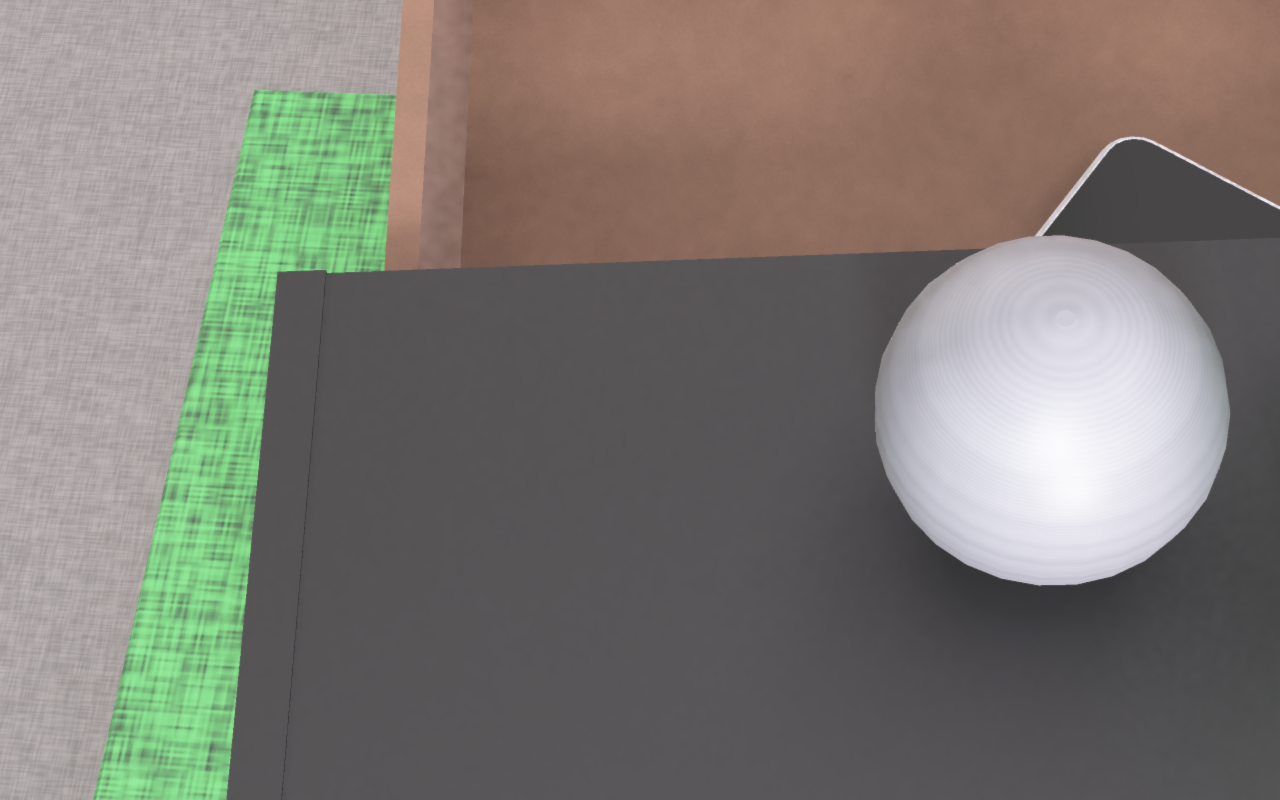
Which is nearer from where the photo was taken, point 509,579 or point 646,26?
point 509,579

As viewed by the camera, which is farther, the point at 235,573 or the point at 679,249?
the point at 235,573

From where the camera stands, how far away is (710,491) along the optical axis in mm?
469

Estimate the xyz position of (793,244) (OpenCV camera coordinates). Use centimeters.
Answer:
(4.1, -4.1, 60.1)

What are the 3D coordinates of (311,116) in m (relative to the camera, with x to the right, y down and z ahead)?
(-0.143, -0.123, 0.990)

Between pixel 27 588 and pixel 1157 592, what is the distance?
5.292ft

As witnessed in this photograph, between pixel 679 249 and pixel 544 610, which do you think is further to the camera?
pixel 679 249

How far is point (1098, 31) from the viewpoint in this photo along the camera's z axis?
629mm

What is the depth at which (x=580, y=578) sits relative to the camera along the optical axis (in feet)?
1.513

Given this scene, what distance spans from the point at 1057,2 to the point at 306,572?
29.0cm

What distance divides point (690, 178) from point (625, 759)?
217 millimetres

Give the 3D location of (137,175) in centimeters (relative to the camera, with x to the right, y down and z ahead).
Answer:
(-47.4, -21.2, 214.4)

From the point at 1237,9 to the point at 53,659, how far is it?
1464 mm

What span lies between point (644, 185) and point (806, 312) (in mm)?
136

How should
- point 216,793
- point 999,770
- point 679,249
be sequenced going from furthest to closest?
point 216,793 > point 679,249 > point 999,770

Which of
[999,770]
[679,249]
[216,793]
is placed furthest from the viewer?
[216,793]

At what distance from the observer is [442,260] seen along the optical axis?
1.881ft

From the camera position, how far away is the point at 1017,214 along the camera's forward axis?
601 millimetres

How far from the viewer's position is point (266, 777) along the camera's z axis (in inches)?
17.48

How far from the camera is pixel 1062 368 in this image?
0.402 m

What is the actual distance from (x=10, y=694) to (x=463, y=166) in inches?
54.63

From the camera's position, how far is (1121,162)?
23.51 inches

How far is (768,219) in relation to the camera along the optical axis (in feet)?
1.988
